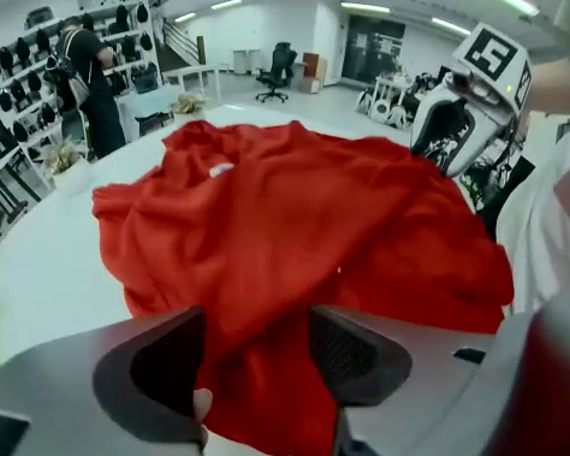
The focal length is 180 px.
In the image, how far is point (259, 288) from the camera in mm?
120

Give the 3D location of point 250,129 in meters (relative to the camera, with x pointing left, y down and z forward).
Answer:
(0.049, -0.149, 0.247)

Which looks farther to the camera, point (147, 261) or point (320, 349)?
point (147, 261)

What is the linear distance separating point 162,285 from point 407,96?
14.634 ft

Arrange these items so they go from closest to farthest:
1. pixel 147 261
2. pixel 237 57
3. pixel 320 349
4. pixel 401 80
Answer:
1. pixel 320 349
2. pixel 147 261
3. pixel 401 80
4. pixel 237 57

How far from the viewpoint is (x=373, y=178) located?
18.9 centimetres

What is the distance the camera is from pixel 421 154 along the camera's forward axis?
0.693ft

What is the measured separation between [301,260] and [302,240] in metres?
0.019

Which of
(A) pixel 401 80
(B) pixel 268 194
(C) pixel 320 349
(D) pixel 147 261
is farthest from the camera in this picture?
(A) pixel 401 80

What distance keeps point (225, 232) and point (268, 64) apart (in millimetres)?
6052

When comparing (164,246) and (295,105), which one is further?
(295,105)

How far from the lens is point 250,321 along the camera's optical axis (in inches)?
4.13

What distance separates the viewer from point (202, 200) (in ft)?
0.484

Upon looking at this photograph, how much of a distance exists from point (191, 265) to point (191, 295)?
0.023m

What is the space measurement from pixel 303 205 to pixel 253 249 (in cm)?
6.0

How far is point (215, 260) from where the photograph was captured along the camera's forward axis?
13.0 cm

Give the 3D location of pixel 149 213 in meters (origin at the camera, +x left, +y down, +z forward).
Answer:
(0.122, -0.012, 0.137)

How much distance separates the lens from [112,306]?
10.6 cm

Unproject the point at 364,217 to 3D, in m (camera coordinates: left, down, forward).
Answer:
(-0.072, -0.009, 0.160)

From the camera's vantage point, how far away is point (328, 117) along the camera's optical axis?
284.1cm

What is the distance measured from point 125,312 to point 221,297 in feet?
0.284

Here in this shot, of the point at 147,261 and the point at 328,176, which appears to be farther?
the point at 328,176

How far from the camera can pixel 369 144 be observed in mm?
252
